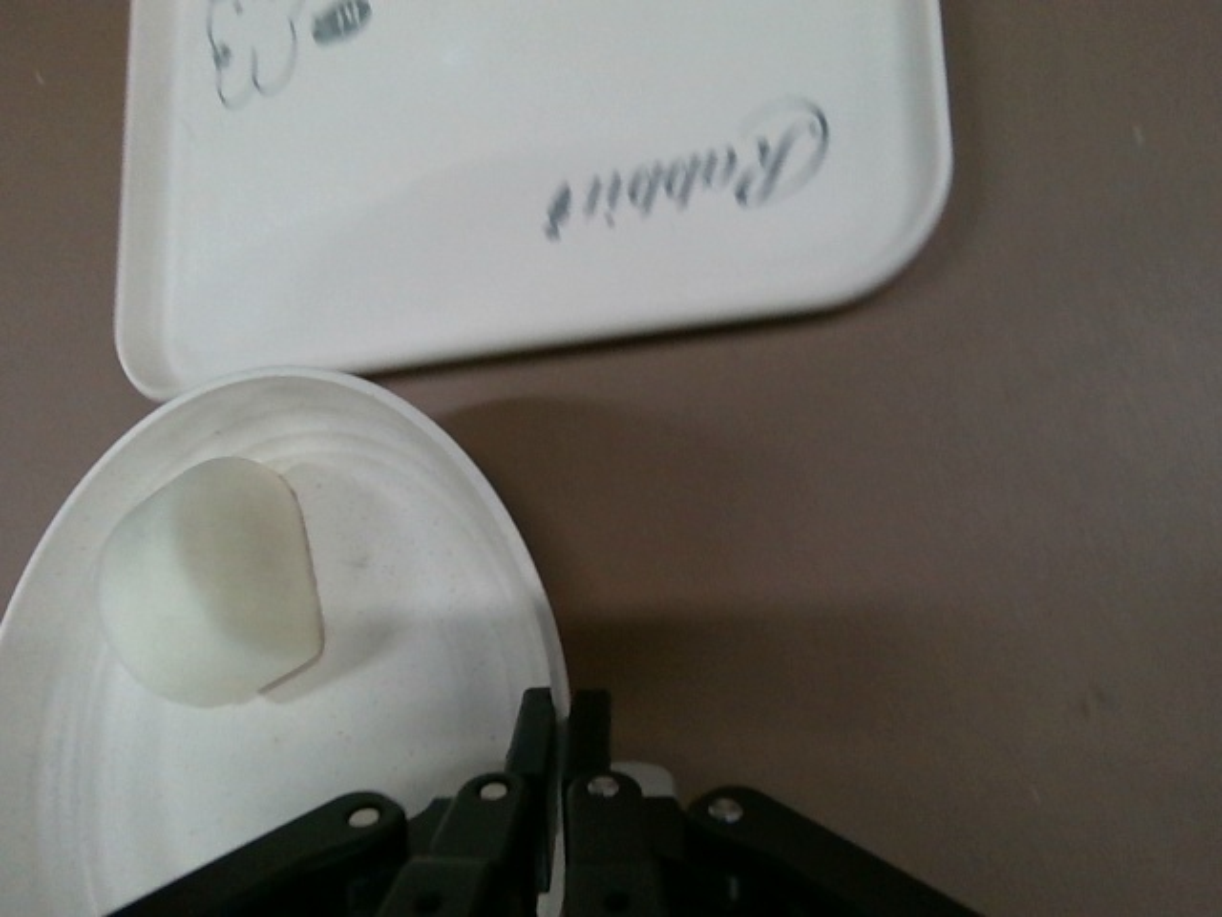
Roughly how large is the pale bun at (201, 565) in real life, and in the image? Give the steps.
Actual size ≈ 6.2 cm
Opposite edges: (180, 474), (234, 703)
Size in the image = √((234 − 180)² + (703 − 474)²) = 235 px
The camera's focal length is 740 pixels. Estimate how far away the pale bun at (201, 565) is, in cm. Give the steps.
Depth = focal length × actual size / size in the image = 740 × 6.2 / 235 = 19.5 cm
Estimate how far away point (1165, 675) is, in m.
0.162
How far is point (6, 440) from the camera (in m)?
0.335
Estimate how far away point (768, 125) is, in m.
0.206
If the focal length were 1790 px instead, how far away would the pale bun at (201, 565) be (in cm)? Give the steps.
Depth = focal length × actual size / size in the image = 1790 × 6.2 / 235 = 47.2 cm
